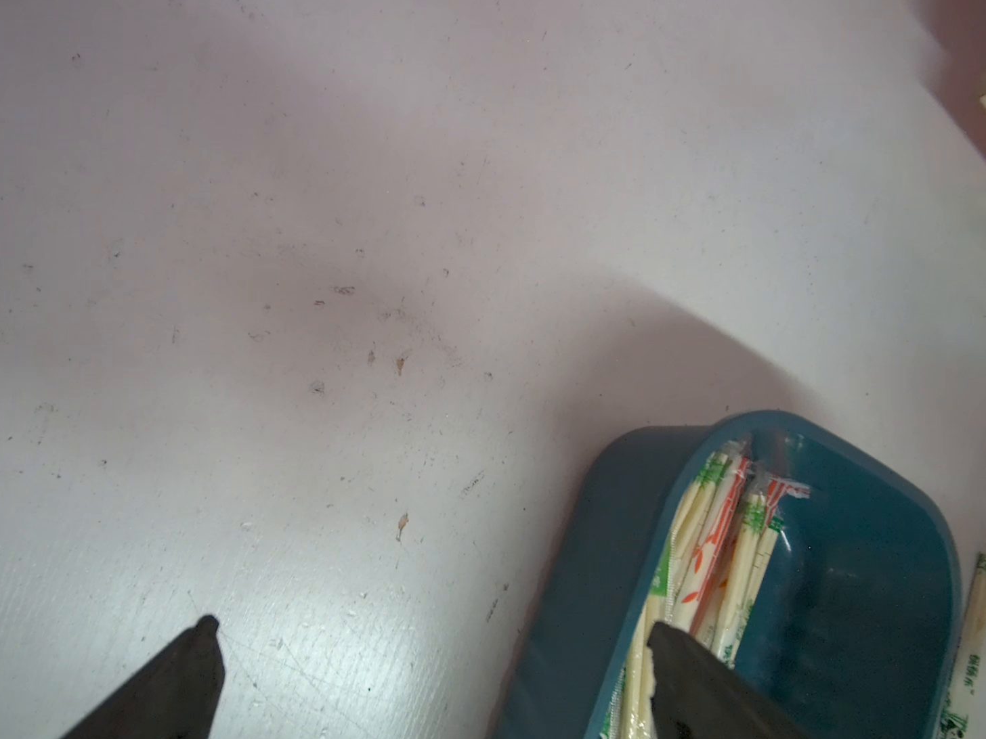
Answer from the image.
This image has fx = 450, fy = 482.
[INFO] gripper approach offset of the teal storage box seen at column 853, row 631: 8.4 centimeters.
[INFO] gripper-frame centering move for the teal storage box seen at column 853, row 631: Right by 20.5 centimeters, then down by 10.4 centimeters.
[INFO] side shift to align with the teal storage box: Right by 20.5 centimeters.
